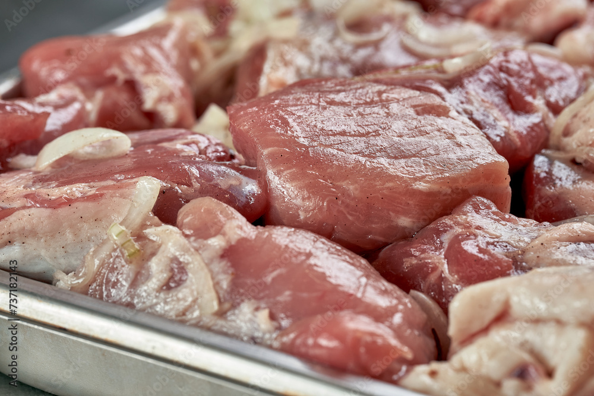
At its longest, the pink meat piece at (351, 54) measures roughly 10.1 cm.
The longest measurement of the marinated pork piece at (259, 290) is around 8.1 cm.
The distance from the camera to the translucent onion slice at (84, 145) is 23.4 cm.
